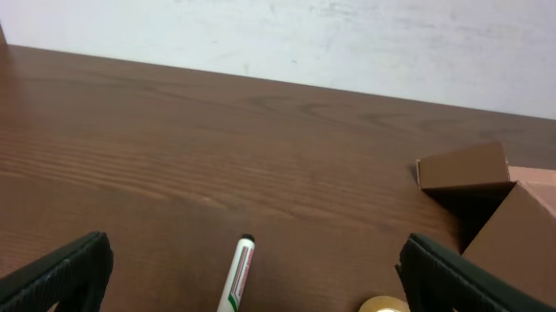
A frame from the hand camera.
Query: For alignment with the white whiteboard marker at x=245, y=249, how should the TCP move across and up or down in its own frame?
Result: 0.6 centimeters to the left, 13.1 centimeters down.
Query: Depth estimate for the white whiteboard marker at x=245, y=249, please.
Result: 26.9 centimeters.
